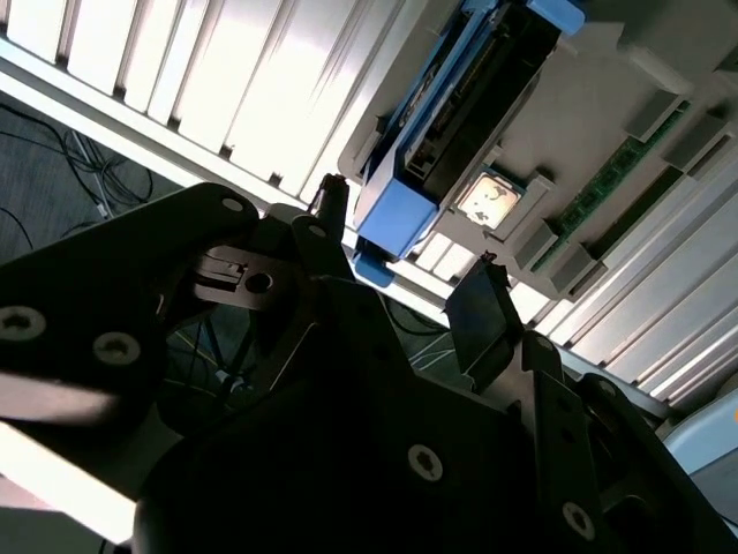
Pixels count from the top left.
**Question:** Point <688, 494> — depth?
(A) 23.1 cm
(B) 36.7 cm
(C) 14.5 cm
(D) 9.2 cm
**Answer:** D

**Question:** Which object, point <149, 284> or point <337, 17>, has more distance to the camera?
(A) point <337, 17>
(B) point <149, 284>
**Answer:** A

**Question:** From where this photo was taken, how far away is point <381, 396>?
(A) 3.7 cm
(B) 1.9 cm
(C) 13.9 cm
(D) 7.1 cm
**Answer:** D

